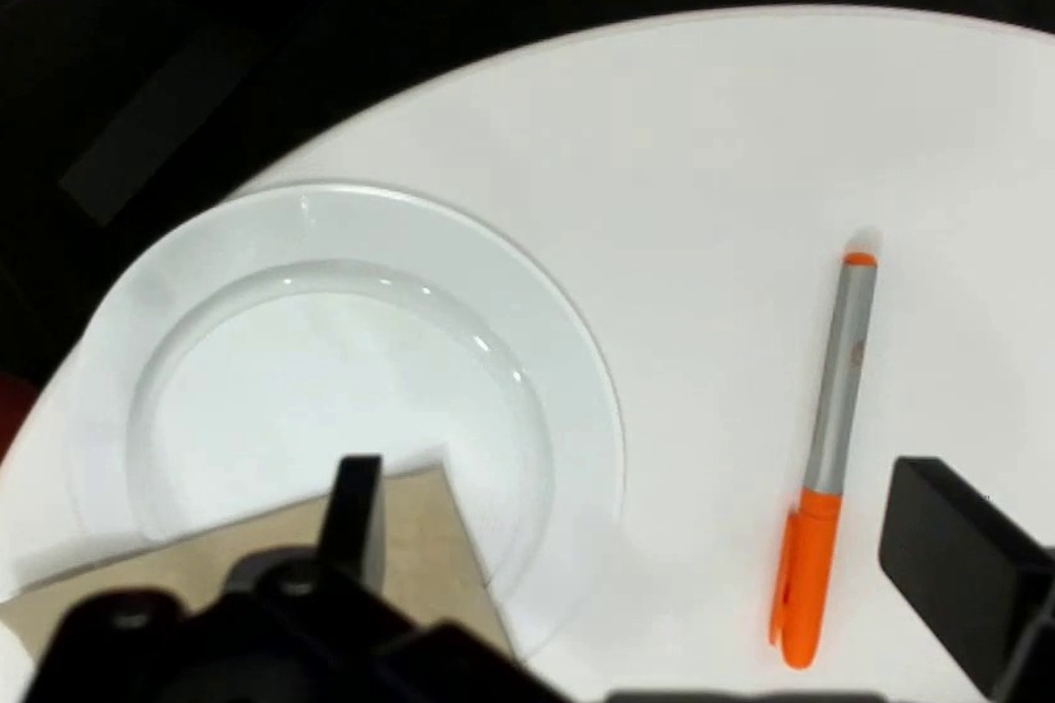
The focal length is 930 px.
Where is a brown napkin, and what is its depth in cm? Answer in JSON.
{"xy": [435, 592], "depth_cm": 30.2}
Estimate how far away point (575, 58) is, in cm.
26.4
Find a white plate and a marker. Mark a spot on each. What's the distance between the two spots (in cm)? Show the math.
White plate: pixel (328, 326), depth ≈ 28.8 cm
Marker: pixel (812, 518), depth ≈ 28.6 cm
Difference in the image plane ≈ 16.0 cm
Depth difference = 28.8 - 28.6 = 0.2 cm
Total distance = sqrt(difference in the image plane^2 + depth difference^2) = sqrt(16.0^2 + 0.2^2) = 16.0 cm
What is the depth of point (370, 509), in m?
0.136
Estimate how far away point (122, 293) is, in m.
0.292
